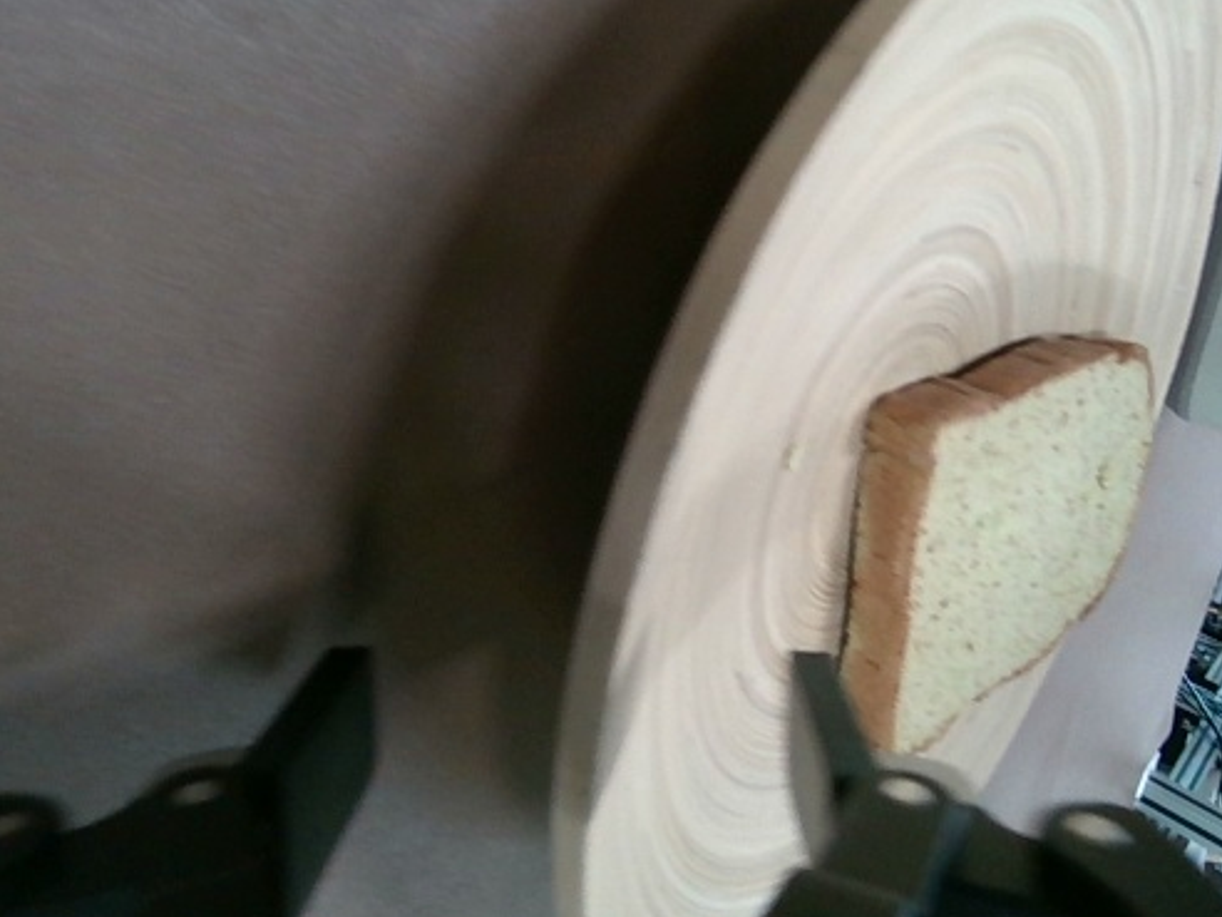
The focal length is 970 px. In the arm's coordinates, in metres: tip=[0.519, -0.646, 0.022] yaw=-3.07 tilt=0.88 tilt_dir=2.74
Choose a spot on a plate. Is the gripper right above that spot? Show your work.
Plate: pixel (987, 172)
Spot straight below the gripper: (484, 658)
Gap right in the picture ≈ 0.149 m
Gap up in the picture ≈ 0.066 m
Picture right, in the arm's axes = (cos(yaw), sin(yaw)) = (cos(-3.07), sin(-3.07)) = (-0.997, -0.072)
Picture up, in the arm's axes = (-sin(yaw), cos(yaw)) = (0.072, -0.997)
Move = gap right · picture right + gap up · picture up = 0.149 · (-0.997, -0.072) + 0.066 · (0.072, -0.997) = (-0.144, -0.077) m
Goal = tip + move = (0.519, -0.646) + (-0.144, -0.077) = (0.375, -0.723) m
Distance to move = √((-0.144)² + (-0.077)²) = 0.163 m
Lined up (within 0.02 m)? 0.163 ≥ 0.02, so no
